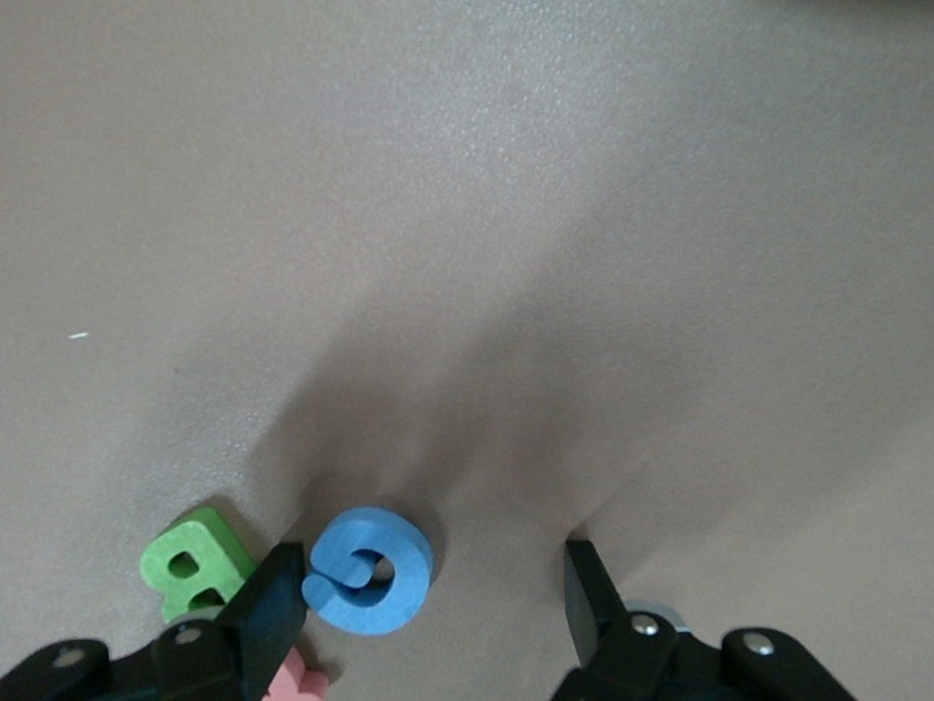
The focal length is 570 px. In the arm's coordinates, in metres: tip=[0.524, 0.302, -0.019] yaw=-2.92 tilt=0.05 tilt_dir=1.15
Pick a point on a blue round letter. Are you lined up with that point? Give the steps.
Blue round letter: pixel (369, 571)
Going straight down, the gripper lands at: (433, 558)
Offset right in the picture ~ -0.014 m
Offset up in the picture ~ 0.008 m (measured in the arm's xy plane; from this camera angle, the point appears below the landing spot)
Picture right, in the arm's axes = (cos(yaw), sin(yaw)) = (cos(-2.92), sin(-2.92)) = (-0.976, -0.220)
Picture up, in the arm's axes = (-sin(yaw), cos(yaw)) = (0.220, -0.976)
Move = offset right * picture right + offset up * picture up = -0.014 * (-0.976, -0.220) + 0.008 * (0.220, -0.976) = (0.015, -0.005) m
Goal = tip + move = (0.524, 0.302) + (0.015, -0.005) = (0.539, 0.297) m
Length of the move = sqrt(0.015**2 + (-0.005)**2) = 0.016 m
Lined up (within 0.02 m)? 0.016 < 0.02, so yes
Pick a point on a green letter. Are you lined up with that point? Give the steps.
Green letter: pixel (190, 562)
Going straight down, the gripper lands at: (433, 558)
Offset right in the picture ~ -0.062 m
Offset up in the picture ~ 0.009 m
Picture right, in the arm's axes = (cos(yaw), sin(yaw)) = (cos(-2.92), sin(-2.92)) = (-0.976, -0.220)
Picture up, in the arm's axes = (-sin(yaw), cos(yaw)) = (0.220, -0.976)
Move = offset right * picture right + offset up * picture up = -0.062 * (-0.976, -0.220) + 0.009 * (0.220, -0.976) = (0.062, 0.005) m
Goal = tip + move = (0.524, 0.302) + (0.062, 0.005) = (0.586, 0.307) m
Length of the move = sqrt(0.062**2 + 0.005**2) = 0.062 m
Lined up (within 0.02 m)? 0.062 >= 0.02, so no
